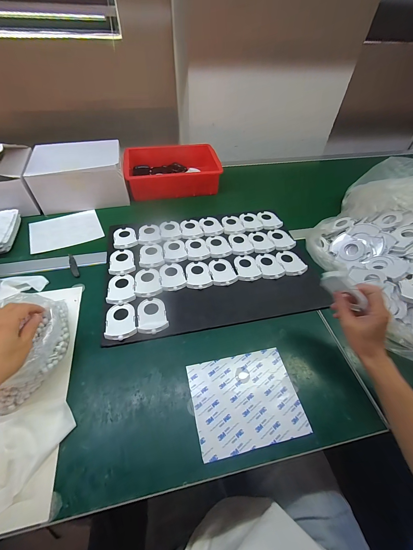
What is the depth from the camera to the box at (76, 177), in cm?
74.4
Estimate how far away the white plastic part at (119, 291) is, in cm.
54.2
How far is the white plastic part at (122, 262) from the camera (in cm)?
59.5
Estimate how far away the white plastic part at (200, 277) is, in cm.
57.5
